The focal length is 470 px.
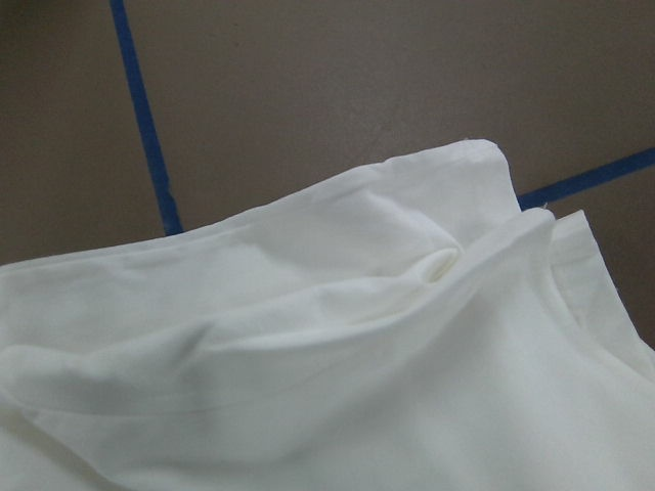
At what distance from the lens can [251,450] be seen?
20.6 centimetres

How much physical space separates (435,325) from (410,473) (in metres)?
0.064

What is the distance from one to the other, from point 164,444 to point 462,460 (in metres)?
0.129

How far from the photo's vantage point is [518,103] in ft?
0.952

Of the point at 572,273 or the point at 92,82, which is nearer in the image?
the point at 572,273

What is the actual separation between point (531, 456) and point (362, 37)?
0.887 ft

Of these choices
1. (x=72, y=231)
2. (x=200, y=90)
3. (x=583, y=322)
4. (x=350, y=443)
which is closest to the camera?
(x=350, y=443)

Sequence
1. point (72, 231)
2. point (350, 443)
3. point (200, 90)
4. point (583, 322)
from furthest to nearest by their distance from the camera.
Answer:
point (200, 90), point (72, 231), point (583, 322), point (350, 443)

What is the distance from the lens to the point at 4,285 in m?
0.252

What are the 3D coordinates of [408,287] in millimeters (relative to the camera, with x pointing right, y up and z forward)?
(39, -21, 228)

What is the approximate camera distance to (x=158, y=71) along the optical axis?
1.064 ft

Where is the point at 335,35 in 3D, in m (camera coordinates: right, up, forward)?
(0.004, 0.144, 0.327)

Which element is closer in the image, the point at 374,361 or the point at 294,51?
the point at 374,361

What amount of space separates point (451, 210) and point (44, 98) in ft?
0.914

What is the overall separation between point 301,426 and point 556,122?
0.225 meters

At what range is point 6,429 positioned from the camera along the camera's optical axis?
21.7 cm

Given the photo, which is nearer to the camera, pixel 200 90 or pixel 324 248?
pixel 324 248

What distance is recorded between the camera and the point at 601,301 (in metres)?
0.230

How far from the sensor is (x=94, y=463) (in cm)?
21.0

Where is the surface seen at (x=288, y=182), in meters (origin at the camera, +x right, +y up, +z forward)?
(-0.024, 0.036, 0.277)

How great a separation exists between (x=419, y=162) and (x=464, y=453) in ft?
0.485

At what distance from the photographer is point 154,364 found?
8.40 inches

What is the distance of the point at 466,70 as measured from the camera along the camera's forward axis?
304mm
